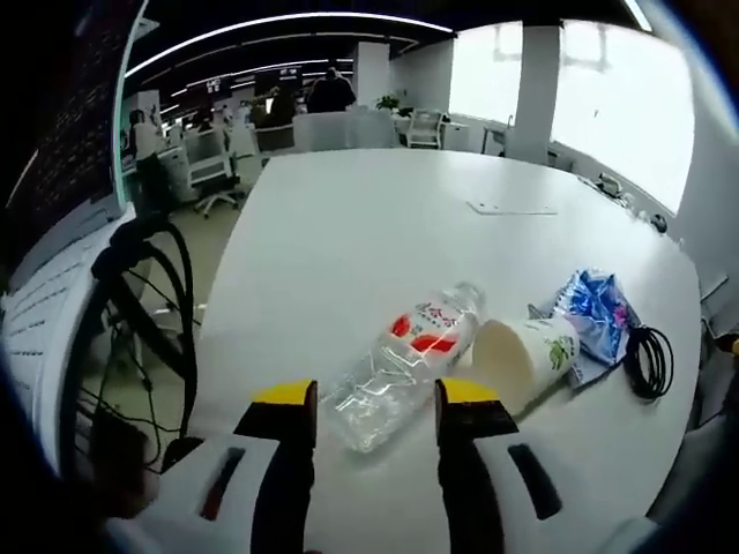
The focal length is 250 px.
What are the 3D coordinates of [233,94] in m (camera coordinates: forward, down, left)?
(2.153, -2.418, 1.913)

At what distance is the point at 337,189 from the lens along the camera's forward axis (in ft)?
1.592

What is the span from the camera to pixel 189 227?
185.8 cm

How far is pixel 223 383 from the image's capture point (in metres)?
0.164

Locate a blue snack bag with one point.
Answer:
[595, 311]

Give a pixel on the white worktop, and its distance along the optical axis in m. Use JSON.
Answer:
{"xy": [381, 230], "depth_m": 0.359}

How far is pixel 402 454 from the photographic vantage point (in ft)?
0.443

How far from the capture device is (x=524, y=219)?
432 millimetres

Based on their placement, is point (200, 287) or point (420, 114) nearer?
point (200, 287)

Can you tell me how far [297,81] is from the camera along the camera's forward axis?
217.6cm

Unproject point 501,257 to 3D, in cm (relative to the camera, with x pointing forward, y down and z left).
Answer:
(32.0, -2.5, -18.0)

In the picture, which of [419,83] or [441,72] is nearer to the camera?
[441,72]

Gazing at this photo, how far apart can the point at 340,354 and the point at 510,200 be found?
1.750 ft

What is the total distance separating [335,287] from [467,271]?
162mm

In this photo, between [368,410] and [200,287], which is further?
[200,287]

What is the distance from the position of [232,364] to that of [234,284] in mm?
112

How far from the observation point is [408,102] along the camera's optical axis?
4380 millimetres

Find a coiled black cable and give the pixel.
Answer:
(646, 360)

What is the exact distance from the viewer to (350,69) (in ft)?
12.463

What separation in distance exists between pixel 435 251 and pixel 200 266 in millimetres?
1763
